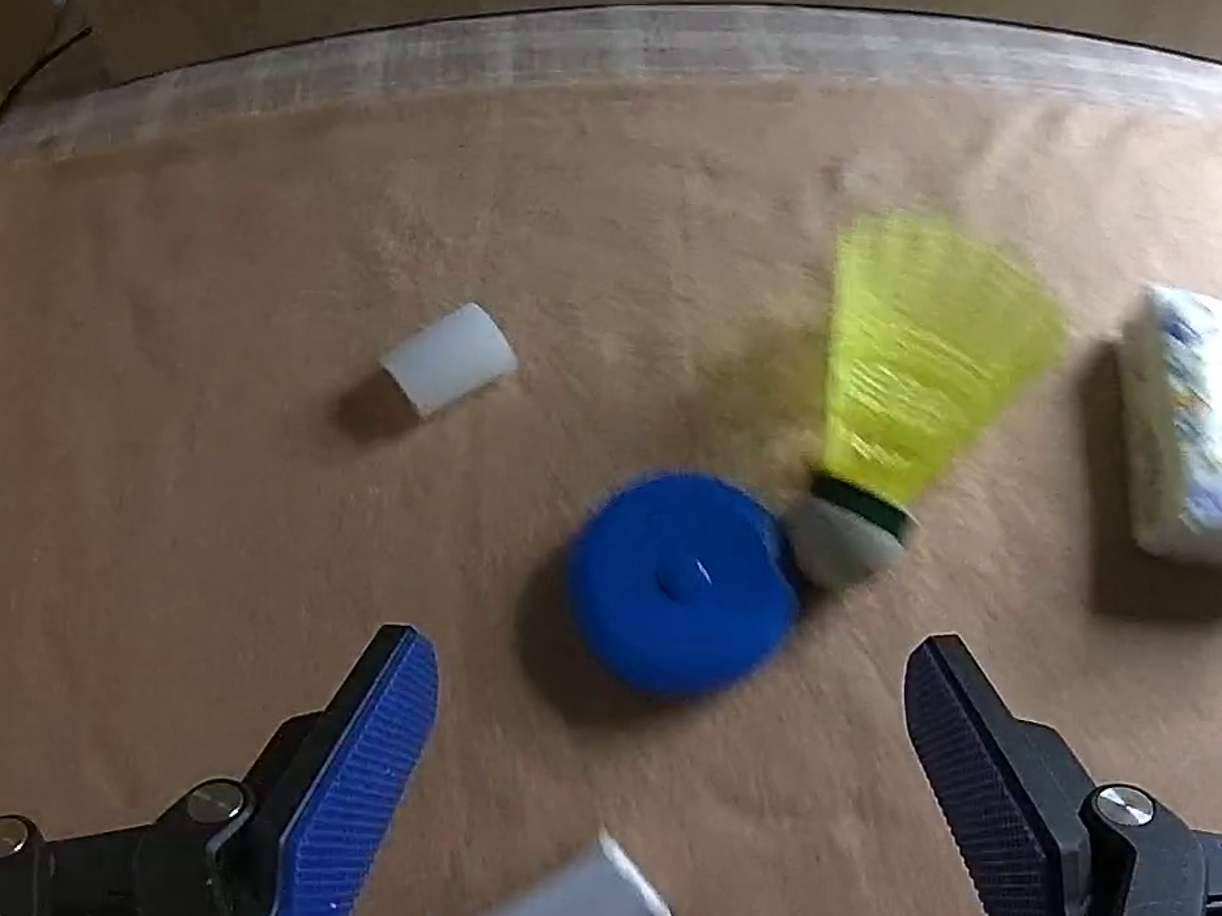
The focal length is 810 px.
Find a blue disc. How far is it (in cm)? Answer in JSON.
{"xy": [682, 599], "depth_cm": 17.6}
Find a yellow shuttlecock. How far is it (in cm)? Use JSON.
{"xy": [914, 386], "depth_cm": 17.3}
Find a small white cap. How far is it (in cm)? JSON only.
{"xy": [445, 356], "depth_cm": 20.3}
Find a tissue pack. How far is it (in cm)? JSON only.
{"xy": [1217, 433], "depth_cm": 17.9}
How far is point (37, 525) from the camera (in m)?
0.19
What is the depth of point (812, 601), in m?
0.19
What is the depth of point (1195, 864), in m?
0.06
